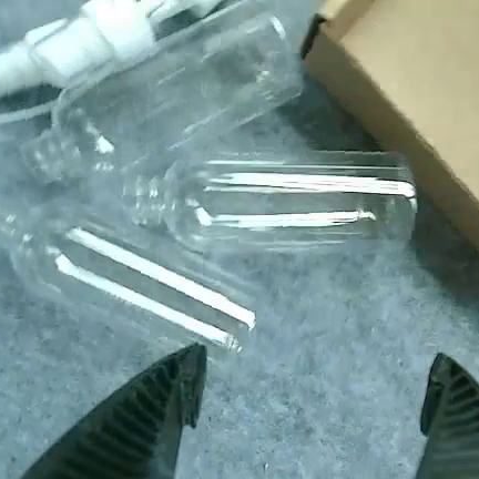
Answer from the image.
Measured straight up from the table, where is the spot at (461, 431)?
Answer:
Approximately 12.5 cm
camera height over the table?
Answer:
Approximately 22.0 cm
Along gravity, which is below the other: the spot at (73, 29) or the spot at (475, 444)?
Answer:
The spot at (73, 29)
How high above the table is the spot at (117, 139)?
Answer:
Approximately 0.0 cm
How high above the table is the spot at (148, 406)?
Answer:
Approximately 12.0 cm
